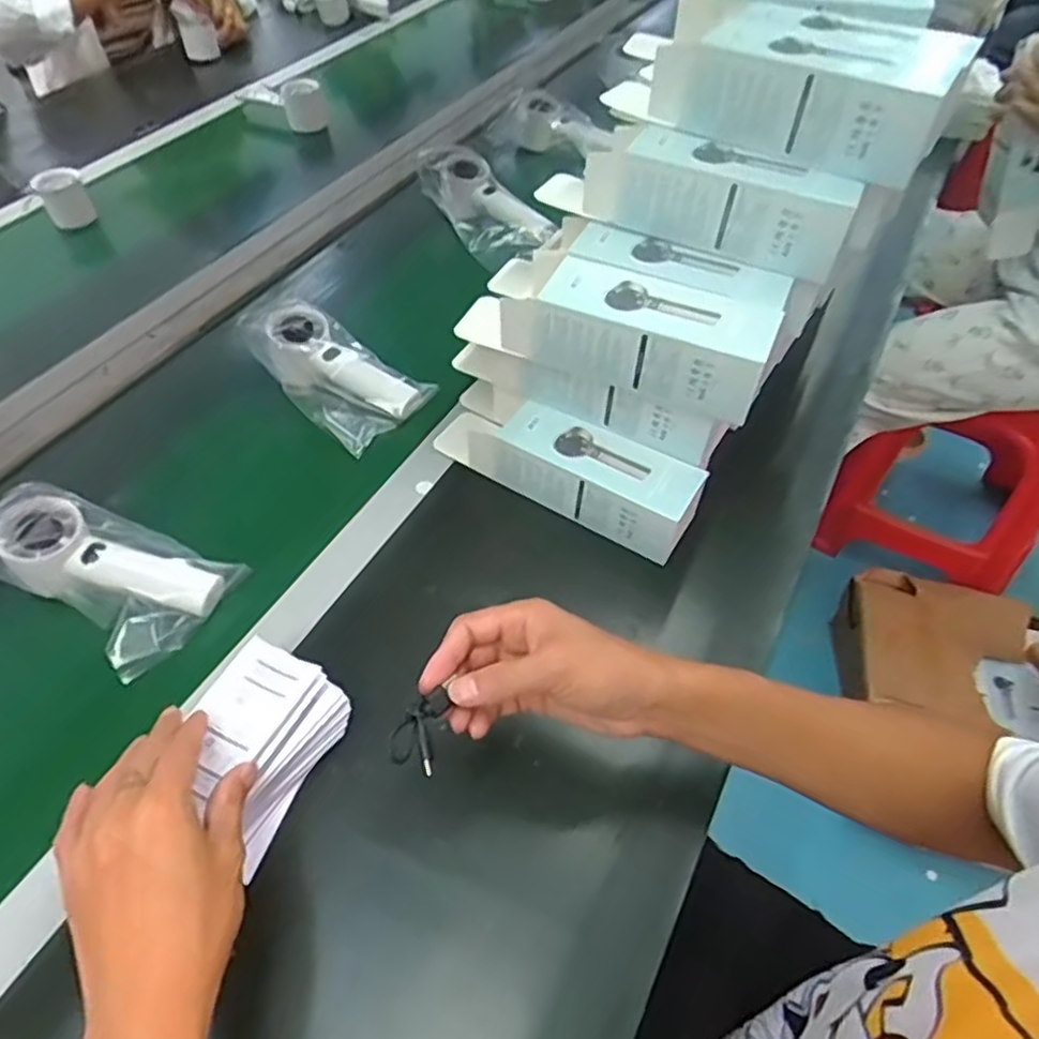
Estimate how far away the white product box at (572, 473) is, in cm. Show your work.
Endpoints: (465, 413), (690, 525)
Physical span ≈ 21.0 cm
Apparent span = sqrt((690 - 465)^2 + (525 - 413)^2) = 251 px
Focal length ≈ 710 px
Depth = focal length * physical span / apparent span = 710 * 21.0 / 251 = 59.4 cm
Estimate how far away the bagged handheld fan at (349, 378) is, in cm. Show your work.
Endpoints: (259, 307), (399, 425)
Physical span ≈ 17.6 cm
Apparent span = sqrt((399 - 259)^2 + (425 - 307)^2) = 183 px
Depth = focal length * physical span / apparent span = 710 * 17.6 / 183 = 68.3 cm
